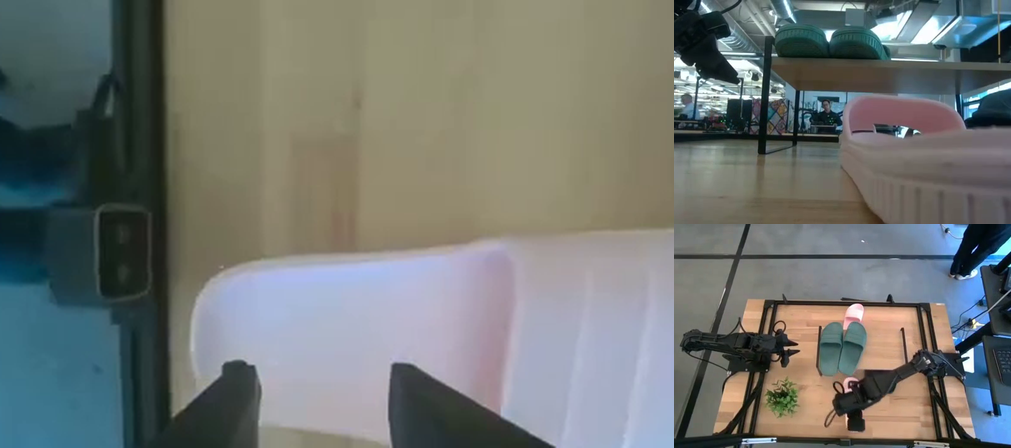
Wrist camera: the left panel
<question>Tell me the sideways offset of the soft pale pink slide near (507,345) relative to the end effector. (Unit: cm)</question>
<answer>9.3 to the right</answer>
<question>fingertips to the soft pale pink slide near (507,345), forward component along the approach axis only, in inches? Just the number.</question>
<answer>5.1</answer>
